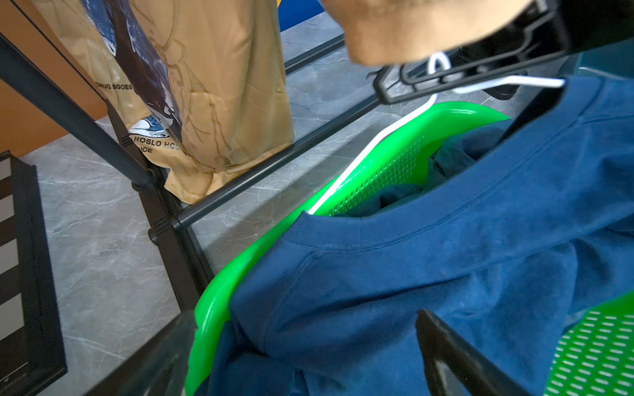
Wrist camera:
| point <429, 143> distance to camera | 282 millimetres |
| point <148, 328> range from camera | 250 millimetres |
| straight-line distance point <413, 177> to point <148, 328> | 362 millimetres |
